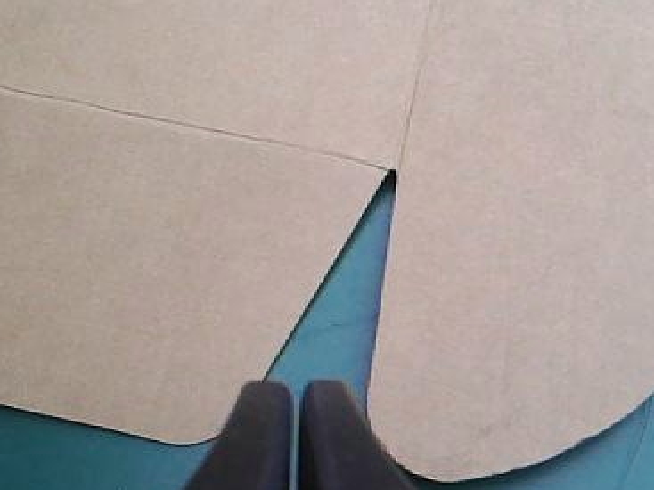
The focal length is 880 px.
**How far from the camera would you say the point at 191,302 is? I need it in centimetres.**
23.3 centimetres.

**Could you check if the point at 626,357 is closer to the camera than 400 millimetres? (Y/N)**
Y

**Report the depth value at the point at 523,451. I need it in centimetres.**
I'd say 21.9 centimetres.

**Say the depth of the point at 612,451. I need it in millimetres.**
I'd estimate 224 millimetres.

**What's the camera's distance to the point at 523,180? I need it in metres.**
Roughly 0.248 metres from the viewpoint.

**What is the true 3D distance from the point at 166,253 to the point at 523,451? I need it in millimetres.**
Best guess: 105 millimetres.

